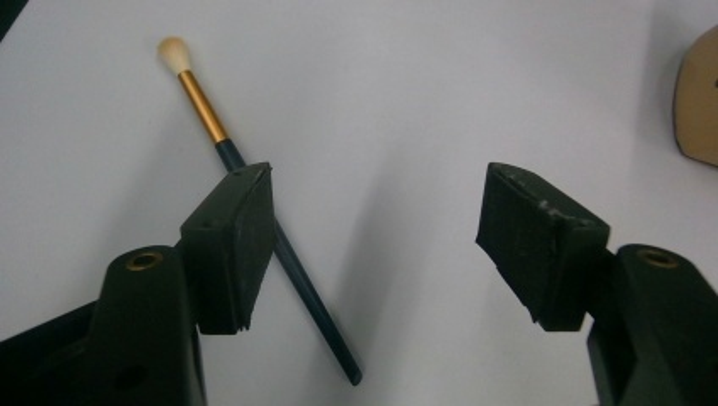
Q1. The brush at x=204, y=114 nearer to the lens than the spot at x=214, y=279?
A1. No.

Q2. Which has the lower depth value, the spot at x=347, y=374 or the spot at x=542, y=149?
A2. The spot at x=347, y=374.

Q3. Let me know the depth of the spot at x=715, y=213. Roughly is fine.
A3. 181 mm.

